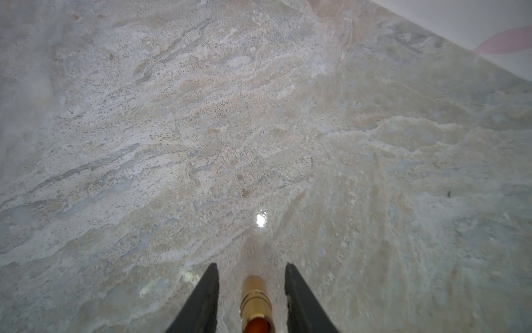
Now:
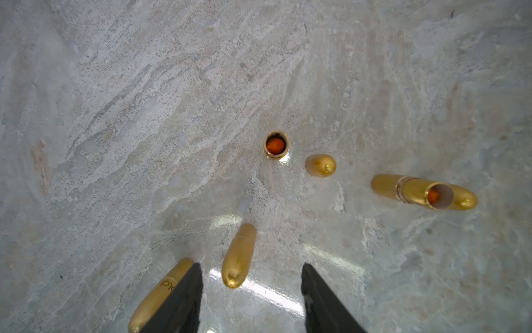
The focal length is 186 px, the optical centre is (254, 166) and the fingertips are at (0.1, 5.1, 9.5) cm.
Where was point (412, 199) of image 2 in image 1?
out of view
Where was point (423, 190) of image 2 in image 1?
out of view
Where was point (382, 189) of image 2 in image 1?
out of view
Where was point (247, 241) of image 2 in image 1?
out of view
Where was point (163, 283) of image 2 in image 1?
out of view
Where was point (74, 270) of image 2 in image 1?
out of view
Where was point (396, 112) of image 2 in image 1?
[395, 282]
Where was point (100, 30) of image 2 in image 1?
[99, 92]
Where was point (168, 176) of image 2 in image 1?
[110, 285]
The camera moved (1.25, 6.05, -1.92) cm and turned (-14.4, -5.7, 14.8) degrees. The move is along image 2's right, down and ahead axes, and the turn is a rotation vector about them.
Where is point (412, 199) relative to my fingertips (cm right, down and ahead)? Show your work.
In image 1: out of view, so can't triangulate
Estimated depth: about 12.6 cm
Right of the camera = (x - centre x) * depth / focal length = (412 - 254) * 12.6 / 186 = 10.7 cm
Down from the camera = (y - centre y) * depth / focal length = (199 - 166) * 12.6 / 186 = 2.2 cm
From the fingertips = (right, down, depth) - fingertips = (10.7, 2.2, 12.6) - (0.1, 5.1, 9.5) = (10.6, -2.9, 3.1) cm
Between the fingers? no
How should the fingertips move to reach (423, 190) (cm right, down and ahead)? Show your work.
In image 1: out of view, so can't triangulate
Estimated depth: about 11.7 cm
Right of the camera = (x - centre x) * depth / focal length = (423 - 254) * 11.7 / 186 = 10.6 cm
Down from the camera = (y - centre y) * depth / focal length = (190 - 166) * 11.7 / 186 = 1.5 cm
From the fingertips = (right, down, depth) - fingertips = (10.6, 1.5, 11.7) - (0.1, 5.1, 9.5) = (10.5, -3.6, 2.2) cm
Between the fingers? no
